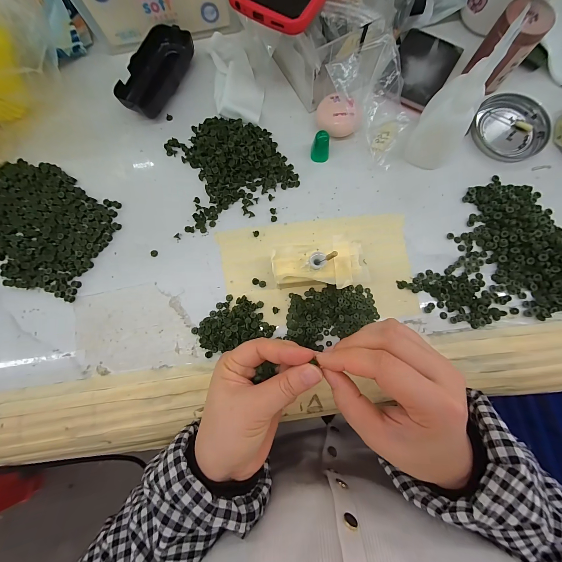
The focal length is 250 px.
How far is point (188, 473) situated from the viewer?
0.573ft

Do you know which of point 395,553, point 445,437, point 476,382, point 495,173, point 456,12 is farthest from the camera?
point 456,12

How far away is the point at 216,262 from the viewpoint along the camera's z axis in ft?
0.894

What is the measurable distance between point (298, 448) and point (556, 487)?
9.22 inches

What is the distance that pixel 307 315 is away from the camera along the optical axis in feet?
0.841

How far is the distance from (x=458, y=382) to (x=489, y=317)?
139 millimetres

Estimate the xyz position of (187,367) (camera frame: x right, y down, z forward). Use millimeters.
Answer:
(-94, 87, 256)

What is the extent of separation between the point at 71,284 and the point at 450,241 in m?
0.407

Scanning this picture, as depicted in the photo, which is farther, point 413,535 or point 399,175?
point 399,175

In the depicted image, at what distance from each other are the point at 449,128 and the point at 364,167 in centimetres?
8.1

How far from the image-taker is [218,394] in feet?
0.639

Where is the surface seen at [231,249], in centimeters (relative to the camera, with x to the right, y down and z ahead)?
(-5.3, -3.4, 27.3)

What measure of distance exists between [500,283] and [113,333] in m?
0.402

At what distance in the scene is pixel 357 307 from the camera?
0.256 meters

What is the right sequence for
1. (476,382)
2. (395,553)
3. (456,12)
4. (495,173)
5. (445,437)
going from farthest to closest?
(456,12) > (495,173) > (476,382) > (395,553) > (445,437)

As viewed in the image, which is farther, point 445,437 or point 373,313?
point 373,313

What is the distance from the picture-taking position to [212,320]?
0.851ft

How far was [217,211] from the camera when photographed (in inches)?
11.07

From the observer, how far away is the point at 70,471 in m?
0.960

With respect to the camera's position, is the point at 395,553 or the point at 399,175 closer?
the point at 395,553

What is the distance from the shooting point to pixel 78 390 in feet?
0.831

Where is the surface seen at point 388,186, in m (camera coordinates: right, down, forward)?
(0.119, -0.105, 0.279)

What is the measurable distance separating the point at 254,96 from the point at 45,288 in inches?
12.45
